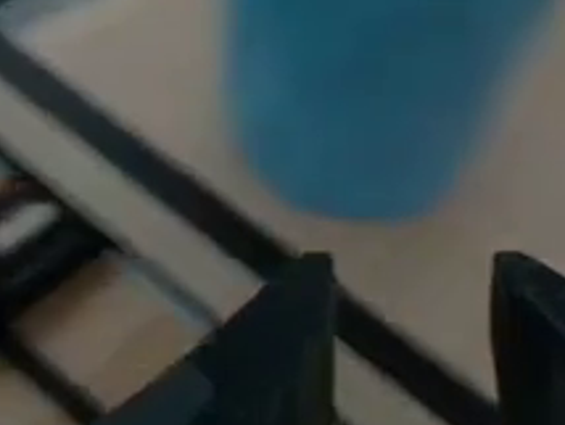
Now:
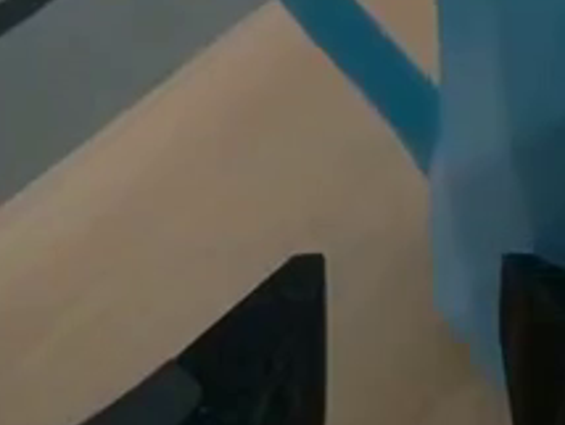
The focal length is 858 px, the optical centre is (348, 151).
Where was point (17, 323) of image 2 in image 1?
[64, 77]
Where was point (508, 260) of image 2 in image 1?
on the gripper
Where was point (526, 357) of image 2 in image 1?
on the gripper
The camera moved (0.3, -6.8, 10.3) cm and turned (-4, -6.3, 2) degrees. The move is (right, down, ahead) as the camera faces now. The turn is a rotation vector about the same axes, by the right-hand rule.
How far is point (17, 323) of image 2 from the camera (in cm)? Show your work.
In image 1: (64, 77)
Lens distortion: small
Corrected for the turn = (64, 77) rotated by (4, 6.3, -2) degrees = (160, 27)
Parallax in y = 27 - 323 = -296 px
Pixels from centre = 27 - 151 = -124 px
Depth = (focal length · move down - pixels from centre · move ahead) / parallax = (858 · (-6.8) - (-124) · 10.3) / (-296) = (-5834.4 - (-1277.2)) / (-296) = -4557.2 / (-296) = 15.4 cm
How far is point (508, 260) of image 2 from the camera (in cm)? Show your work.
In image 1: it moves with the camera, so can't triangulate
Estimated depth ≈ 10.3 cm
